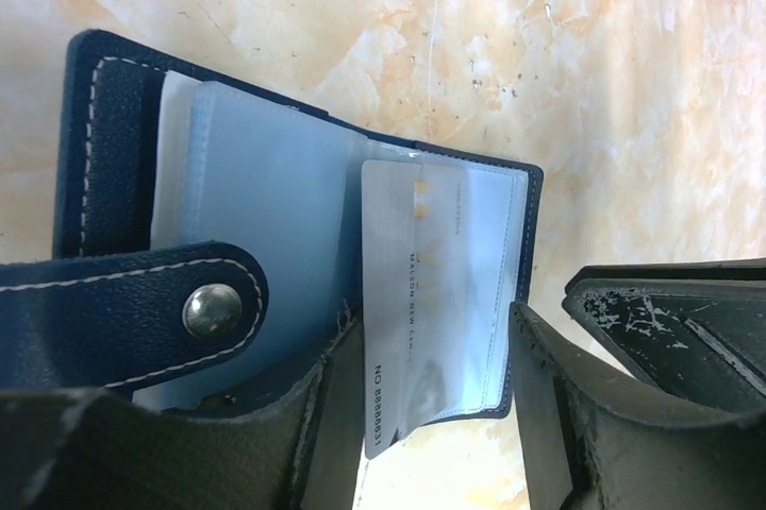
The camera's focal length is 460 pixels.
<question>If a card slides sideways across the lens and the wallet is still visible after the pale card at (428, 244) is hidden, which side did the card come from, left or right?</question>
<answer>right</answer>
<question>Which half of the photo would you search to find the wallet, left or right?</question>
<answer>left</answer>
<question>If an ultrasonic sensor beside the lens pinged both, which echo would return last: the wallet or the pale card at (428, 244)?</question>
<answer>the pale card</answer>
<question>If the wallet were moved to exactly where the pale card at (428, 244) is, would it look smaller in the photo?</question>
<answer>yes</answer>
